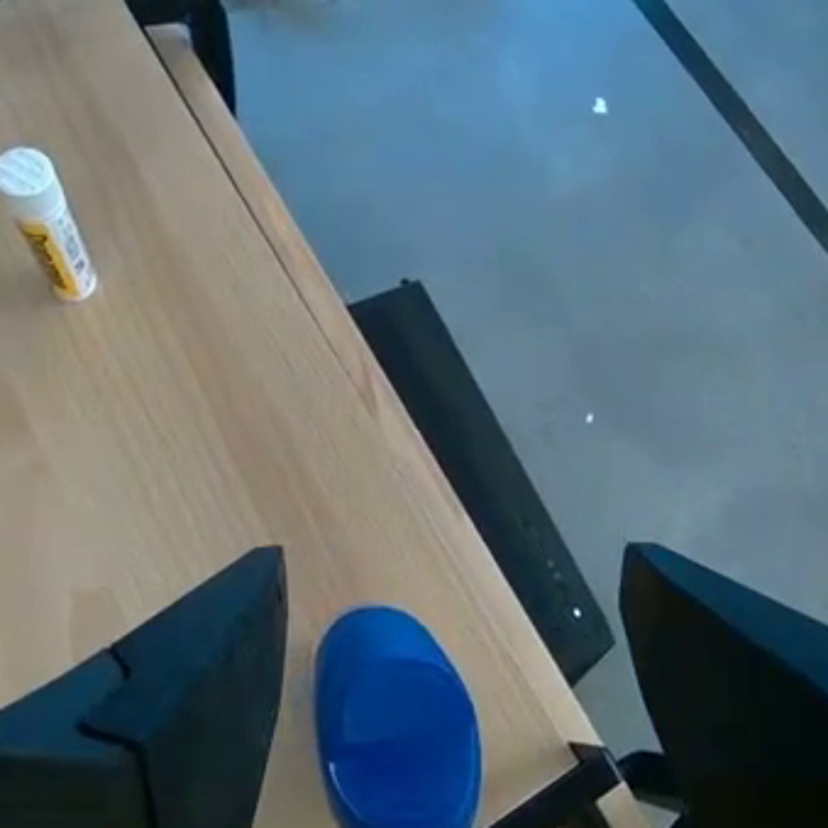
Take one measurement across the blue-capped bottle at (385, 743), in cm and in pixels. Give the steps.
True size ≈ 4.0 cm
Edges: (319, 748), (479, 736)
Size in the image = √((479 - 319)² + (748 - 736)²) = 160 px
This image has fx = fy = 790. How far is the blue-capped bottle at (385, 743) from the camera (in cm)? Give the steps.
Distance = focal length · true size / size in the image = 790 · 4.0 / 160 = 19.8 cm
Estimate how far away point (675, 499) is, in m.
1.39
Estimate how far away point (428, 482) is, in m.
0.31
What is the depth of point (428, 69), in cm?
160.3
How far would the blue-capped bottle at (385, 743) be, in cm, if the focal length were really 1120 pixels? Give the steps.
Distance = focal length · true size / size in the image = 1120 · 4.0 / 160 = 28.0 cm
